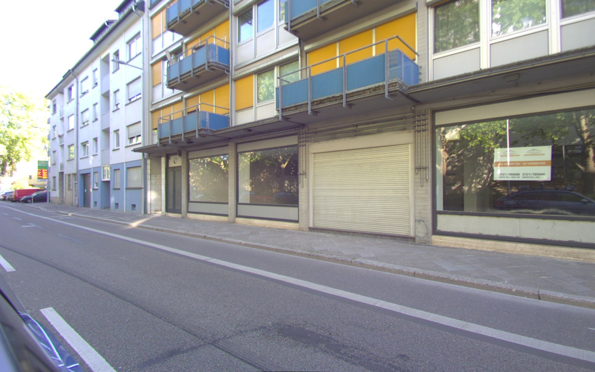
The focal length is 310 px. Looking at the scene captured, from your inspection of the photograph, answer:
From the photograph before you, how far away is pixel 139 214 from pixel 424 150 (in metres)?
17.6

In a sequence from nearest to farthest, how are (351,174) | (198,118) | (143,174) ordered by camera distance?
(351,174) → (198,118) → (143,174)

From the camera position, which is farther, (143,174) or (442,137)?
(143,174)

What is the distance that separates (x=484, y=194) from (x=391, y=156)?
7.66m

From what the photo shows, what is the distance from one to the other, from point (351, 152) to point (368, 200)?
152cm

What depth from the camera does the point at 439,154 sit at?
317 inches

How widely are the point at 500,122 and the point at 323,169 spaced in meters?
4.89

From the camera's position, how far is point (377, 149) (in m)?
8.86

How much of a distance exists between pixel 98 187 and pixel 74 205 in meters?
8.32

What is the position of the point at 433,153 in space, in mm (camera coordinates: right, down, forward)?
(3580, -778, 7859)

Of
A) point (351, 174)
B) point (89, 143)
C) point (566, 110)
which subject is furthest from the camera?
point (89, 143)

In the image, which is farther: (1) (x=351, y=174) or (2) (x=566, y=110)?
(1) (x=351, y=174)

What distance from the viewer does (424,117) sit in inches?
310

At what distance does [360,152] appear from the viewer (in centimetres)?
920

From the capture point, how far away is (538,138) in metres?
12.1

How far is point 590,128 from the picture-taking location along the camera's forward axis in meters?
8.18

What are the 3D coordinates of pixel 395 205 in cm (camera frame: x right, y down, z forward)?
(283, 56, 849)

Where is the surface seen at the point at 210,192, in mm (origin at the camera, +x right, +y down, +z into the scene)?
(-4483, 428, 16843)

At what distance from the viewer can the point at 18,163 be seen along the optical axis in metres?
73.0

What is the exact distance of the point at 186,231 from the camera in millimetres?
11653

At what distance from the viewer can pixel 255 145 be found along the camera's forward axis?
40.7ft

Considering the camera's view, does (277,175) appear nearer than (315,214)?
No

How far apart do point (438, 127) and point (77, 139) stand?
104 feet
